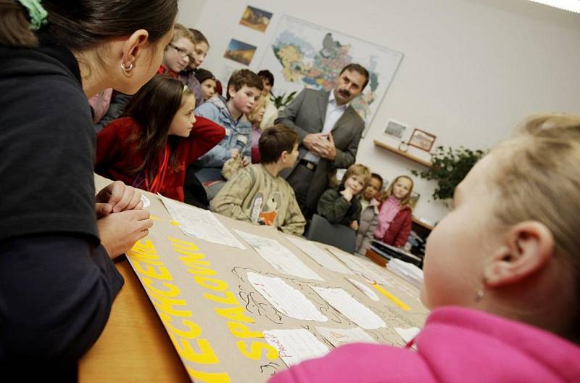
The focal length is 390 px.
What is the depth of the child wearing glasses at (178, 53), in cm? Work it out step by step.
Edges: (188, 28), (170, 76)
True size ~ 32.2 cm
Size in the image = sqrt((188 - 170)**2 + (76 - 28)**2) = 51 px
Depth = focal length * true size / size in the image = 390 * 32.2 / 51 = 246.2 cm
